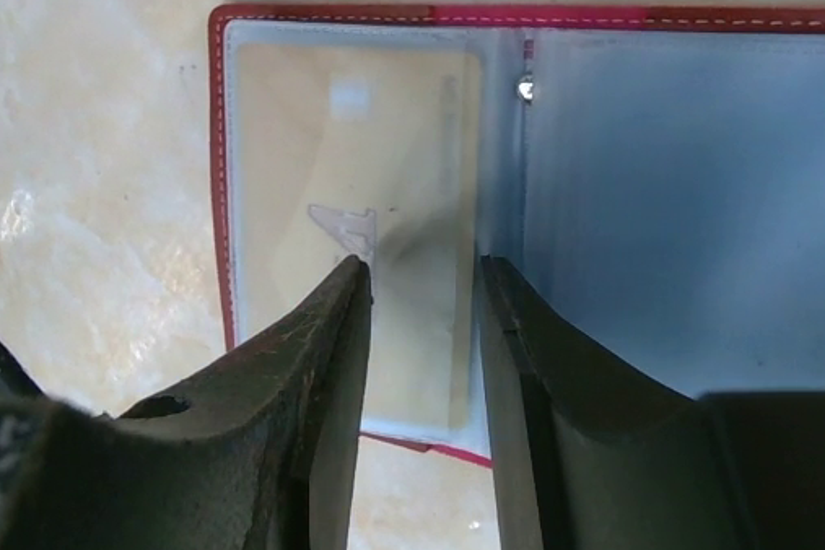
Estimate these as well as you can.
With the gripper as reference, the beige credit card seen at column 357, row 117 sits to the left.
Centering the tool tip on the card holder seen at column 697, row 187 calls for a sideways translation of 5.1 cm right.
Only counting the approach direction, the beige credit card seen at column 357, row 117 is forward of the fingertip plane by 2.7 cm.
